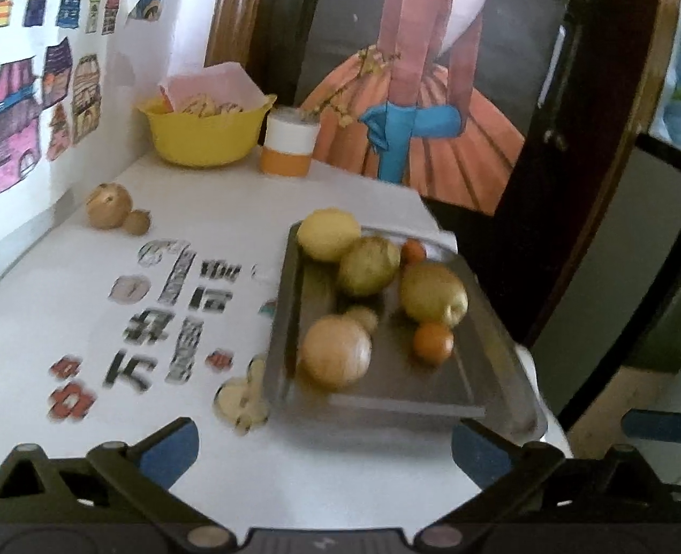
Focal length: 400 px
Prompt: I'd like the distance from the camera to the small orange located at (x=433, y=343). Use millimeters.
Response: 300mm

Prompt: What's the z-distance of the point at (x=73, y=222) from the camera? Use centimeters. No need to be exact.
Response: 37cm

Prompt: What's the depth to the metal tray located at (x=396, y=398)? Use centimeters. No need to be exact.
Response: 27cm

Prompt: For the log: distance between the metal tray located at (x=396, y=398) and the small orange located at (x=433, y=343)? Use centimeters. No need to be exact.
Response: 6cm

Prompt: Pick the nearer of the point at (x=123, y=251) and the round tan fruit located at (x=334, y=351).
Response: the round tan fruit located at (x=334, y=351)

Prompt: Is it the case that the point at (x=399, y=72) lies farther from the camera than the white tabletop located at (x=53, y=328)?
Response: yep

